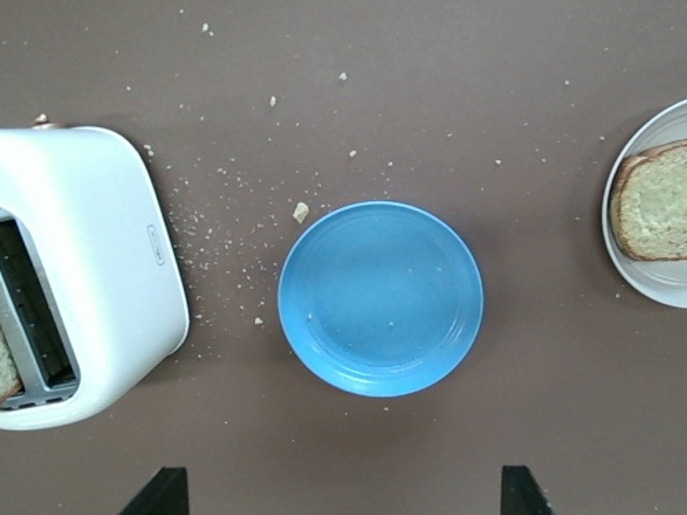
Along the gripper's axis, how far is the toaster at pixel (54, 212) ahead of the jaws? 208 mm
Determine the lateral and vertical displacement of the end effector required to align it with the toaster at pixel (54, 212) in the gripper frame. 215 mm to the left / 89 mm up
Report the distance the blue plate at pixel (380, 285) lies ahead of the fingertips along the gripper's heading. 367 mm
